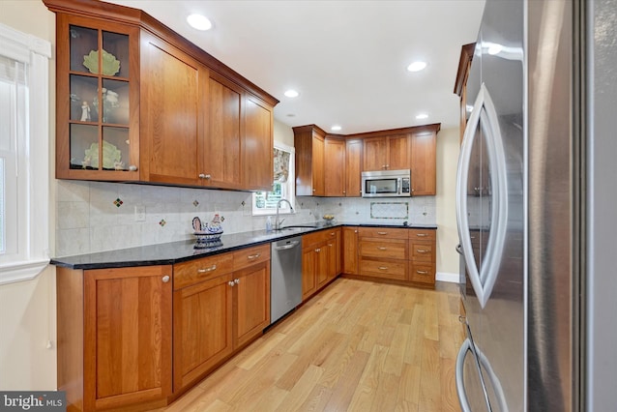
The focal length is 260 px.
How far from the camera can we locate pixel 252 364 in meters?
2.07

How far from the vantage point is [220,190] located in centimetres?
275

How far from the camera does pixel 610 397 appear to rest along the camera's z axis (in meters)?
0.42

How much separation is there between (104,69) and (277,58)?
3.94ft

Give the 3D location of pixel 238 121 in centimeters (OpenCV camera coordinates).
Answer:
(-68, -81, 255)

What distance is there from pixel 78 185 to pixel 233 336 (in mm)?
1529

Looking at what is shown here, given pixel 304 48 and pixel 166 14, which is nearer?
pixel 166 14

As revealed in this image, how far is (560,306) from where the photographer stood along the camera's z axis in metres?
0.45

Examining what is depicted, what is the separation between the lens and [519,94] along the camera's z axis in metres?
0.56

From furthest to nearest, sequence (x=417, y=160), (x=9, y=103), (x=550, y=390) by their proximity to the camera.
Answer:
(x=417, y=160) > (x=9, y=103) > (x=550, y=390)

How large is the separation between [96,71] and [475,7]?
92.6 inches

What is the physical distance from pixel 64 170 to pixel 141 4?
3.65ft

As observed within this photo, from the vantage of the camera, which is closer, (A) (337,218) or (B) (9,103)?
(B) (9,103)

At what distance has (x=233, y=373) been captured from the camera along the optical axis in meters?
1.96

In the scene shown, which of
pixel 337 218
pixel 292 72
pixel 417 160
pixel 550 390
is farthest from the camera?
pixel 337 218

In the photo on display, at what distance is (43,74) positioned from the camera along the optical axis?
156 centimetres

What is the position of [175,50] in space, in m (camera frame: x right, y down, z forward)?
(-0.96, -1.12, 1.92)

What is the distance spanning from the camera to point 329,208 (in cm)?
518

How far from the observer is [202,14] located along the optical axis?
5.50ft

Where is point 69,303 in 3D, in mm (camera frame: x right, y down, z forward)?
(-1396, 567, 1540)

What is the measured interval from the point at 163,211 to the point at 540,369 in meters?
2.40

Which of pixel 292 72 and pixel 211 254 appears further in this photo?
pixel 292 72

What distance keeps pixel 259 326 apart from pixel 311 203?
265 centimetres
